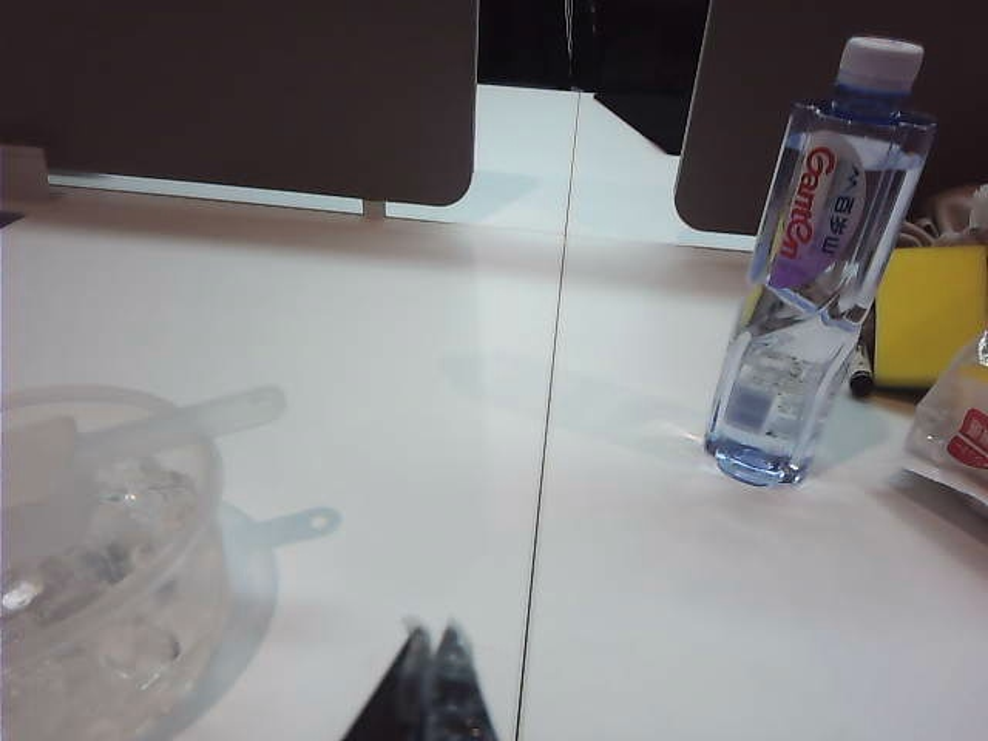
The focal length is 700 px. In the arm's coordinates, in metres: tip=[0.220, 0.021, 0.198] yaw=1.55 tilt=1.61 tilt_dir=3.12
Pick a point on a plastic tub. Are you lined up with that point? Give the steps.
Plastic tub: pixel (91, 558)
Spot straight below the gripper: below the image
Error right in the image ≈ -0.161 m
Error up in the image ≈ 0.155 m
Image right, in the arm's axes = (cos(yaw), sin(yaw)) = (cos(1.55), sin(1.55)) = (0.021, 1.000)
Image up, in the arm's axes = (-sin(yaw), cos(yaw)) = (-1.000, 0.021)
Move = error right * image right + error up * image up = -0.161 * (0.021, 1.000) + 0.155 * (-1.000, 0.021) = (-0.158, -0.158) m
New position = tip + move = (0.220, 0.021) + (-0.158, -0.158) = (0.062, -0.137) m
Distance to move = sqrt((-0.158)^2 + (-0.158)^2) = 0.223 m
Lined up (within 0.02 m)? 0.223 >= 0.02, so no
